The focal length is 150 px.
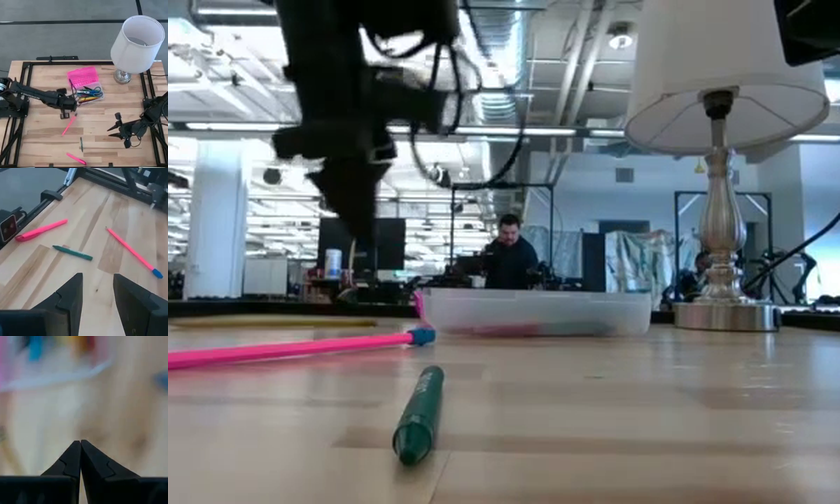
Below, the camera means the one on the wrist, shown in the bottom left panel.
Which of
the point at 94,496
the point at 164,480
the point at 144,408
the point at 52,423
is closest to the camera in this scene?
the point at 164,480

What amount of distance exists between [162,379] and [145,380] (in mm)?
15

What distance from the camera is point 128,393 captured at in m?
0.166

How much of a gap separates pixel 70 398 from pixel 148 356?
0.300 ft

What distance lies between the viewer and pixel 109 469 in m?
0.065

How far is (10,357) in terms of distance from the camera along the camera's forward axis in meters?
0.180

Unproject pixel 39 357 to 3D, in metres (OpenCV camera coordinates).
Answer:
(-0.053, -0.074, 0.175)

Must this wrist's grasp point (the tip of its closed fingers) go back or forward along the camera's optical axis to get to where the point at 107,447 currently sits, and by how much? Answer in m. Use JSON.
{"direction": "forward", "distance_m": 0.068}

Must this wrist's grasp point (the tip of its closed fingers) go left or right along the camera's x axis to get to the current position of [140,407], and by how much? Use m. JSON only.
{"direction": "right", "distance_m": 0.061}

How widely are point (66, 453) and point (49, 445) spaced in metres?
0.118

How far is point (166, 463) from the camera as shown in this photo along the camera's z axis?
16.8cm

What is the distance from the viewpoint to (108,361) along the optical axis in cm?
16.6

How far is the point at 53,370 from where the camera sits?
175mm

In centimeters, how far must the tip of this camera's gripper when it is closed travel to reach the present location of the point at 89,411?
7.4

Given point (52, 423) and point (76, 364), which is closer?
point (76, 364)

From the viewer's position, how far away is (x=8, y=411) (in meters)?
0.197

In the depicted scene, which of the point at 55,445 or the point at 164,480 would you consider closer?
the point at 164,480

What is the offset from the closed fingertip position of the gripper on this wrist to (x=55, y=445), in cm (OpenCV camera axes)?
(-3.4, 1.3, 8.1)

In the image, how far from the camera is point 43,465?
0.197m

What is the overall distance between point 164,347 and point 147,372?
0.026 meters

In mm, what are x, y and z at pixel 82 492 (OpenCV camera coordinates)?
(-2, 91, 191)

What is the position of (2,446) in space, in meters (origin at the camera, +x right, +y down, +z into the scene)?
(-0.119, 0.039, 0.207)

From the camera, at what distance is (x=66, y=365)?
0.560 feet

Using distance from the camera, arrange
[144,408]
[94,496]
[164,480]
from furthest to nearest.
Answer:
1. [144,408]
2. [94,496]
3. [164,480]

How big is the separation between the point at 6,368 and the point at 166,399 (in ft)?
0.618

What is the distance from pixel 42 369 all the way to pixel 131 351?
0.099m
